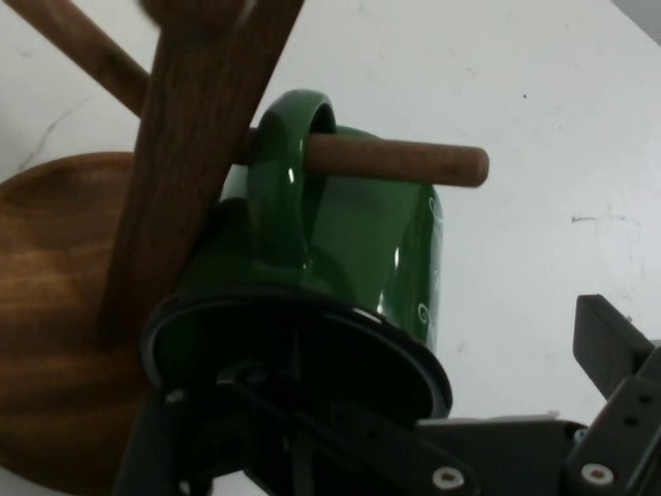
Comparing how far point (x=160, y=103) and point (x=626, y=305) are from the camera, the nearer is point (x=160, y=103).
Of point (x=499, y=285) and point (x=451, y=105), the one with the larger depth is point (x=451, y=105).
The distance separating point (x=499, y=285) and point (x=494, y=36) is roughly 23.5 centimetres.
In this image, the depth of point (x=494, y=36) is roughly 51.1 centimetres.
The distance from the camera to point (x=499, y=165) exceeds that to point (x=19, y=153) by 15.8 centimetres.
A straight line from point (x=19, y=153) to point (x=160, y=103) would be 16.9 centimetres long.
Point (x=499, y=165) lies at a distance from point (x=626, y=305) of about 12.6 centimetres.
